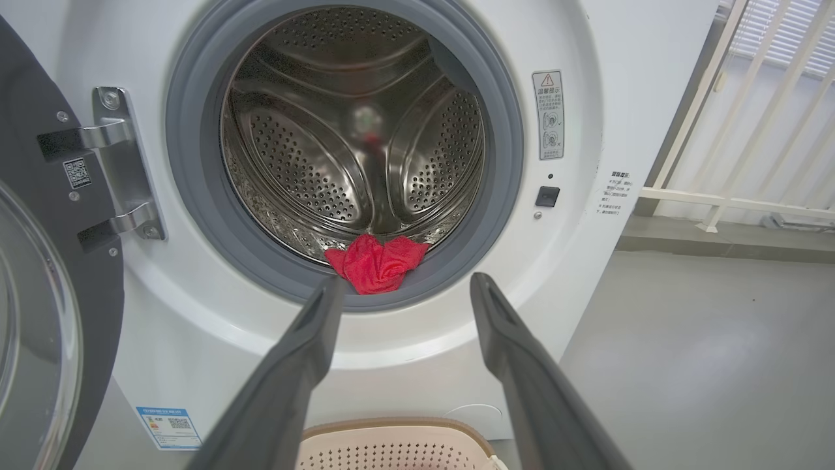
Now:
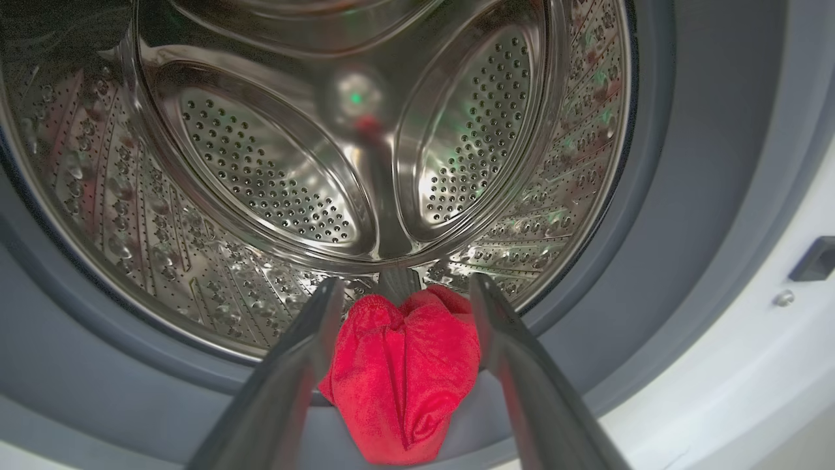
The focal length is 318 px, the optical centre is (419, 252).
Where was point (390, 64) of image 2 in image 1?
[388, 102]
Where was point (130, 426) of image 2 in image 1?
[255, 255]
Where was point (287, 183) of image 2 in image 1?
[314, 174]
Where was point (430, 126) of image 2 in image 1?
[412, 142]
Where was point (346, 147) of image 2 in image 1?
[356, 153]
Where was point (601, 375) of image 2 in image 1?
[466, 246]
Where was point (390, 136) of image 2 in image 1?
[385, 147]
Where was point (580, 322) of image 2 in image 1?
[463, 229]
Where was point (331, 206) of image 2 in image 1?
[342, 193]
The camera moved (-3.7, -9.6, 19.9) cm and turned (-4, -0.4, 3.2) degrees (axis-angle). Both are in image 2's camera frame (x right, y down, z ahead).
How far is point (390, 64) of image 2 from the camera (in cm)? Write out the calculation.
Same point in image 1: (388, 102)
Lens distortion: small
With the camera's turn undone = (388, 102) rotated by (4, 0.4, -3.2) degrees = (380, 76)
Parallax in y = 76 - 64 = 12 px
Pixels from centre = 76 - 252 = -176 px
Depth = (focal length * move down - pixels from centre * move ahead) / parallax = (318 * (-9.6) - (-176) * 19.9) / 12 = (-3052.8 - (-3502.4)) / 12 = 449.6 / 12 = 37.5 cm
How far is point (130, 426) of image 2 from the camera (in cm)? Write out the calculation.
Same point in image 1: (255, 255)
Lens distortion: too large to triangulate
Depth by eye: about 14.7 cm
